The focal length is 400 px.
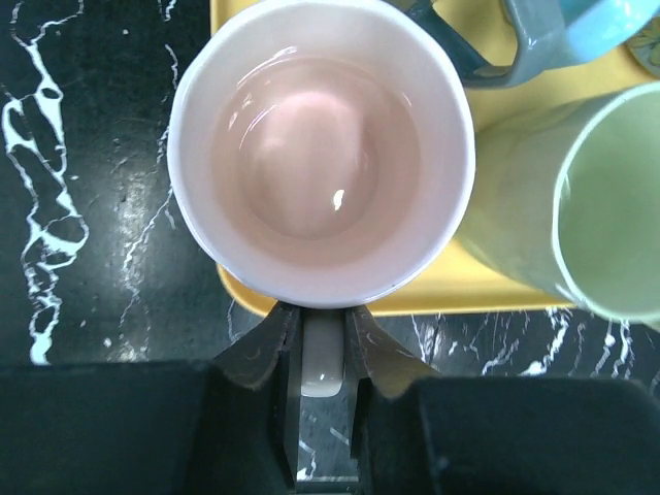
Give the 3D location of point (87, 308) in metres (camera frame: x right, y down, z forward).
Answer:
(-0.122, 0.029, 0.199)

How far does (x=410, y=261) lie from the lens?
0.126m

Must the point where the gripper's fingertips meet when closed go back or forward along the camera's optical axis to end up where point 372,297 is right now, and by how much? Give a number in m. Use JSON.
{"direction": "back", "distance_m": 0.026}

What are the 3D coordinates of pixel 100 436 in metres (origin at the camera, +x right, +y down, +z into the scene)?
(-0.017, 0.014, 0.030)

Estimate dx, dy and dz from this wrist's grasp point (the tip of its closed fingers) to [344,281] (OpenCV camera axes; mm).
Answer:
(6, -10, -21)

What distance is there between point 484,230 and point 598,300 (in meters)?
0.053

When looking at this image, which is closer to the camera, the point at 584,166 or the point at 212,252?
the point at 212,252

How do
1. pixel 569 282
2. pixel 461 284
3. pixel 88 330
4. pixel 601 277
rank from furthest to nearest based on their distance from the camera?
pixel 461 284
pixel 88 330
pixel 601 277
pixel 569 282

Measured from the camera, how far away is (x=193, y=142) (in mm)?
113

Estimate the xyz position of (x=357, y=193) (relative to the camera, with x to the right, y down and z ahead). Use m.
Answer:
(0.009, -0.021, 0.147)

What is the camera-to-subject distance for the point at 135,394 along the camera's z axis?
0.032 m

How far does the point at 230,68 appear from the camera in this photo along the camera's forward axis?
11.4cm

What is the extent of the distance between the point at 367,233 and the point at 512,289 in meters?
0.139

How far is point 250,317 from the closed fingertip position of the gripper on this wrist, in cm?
8.1

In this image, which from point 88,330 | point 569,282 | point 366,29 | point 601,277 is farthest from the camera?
point 88,330

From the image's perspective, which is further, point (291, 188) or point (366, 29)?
point (291, 188)

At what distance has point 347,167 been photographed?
0.145 m

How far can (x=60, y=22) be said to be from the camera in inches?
6.89

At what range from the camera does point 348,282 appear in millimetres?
128

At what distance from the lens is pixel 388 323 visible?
0.233 m

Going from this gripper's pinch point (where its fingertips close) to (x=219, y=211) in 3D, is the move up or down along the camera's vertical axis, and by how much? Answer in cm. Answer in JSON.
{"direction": "up", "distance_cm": 3.2}

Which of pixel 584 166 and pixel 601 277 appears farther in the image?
pixel 584 166

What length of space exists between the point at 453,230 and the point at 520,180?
0.173 ft

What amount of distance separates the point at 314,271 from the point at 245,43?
0.070 metres

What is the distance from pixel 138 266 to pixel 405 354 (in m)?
0.159

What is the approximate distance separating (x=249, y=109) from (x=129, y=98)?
0.091m

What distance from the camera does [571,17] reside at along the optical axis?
0.410 feet
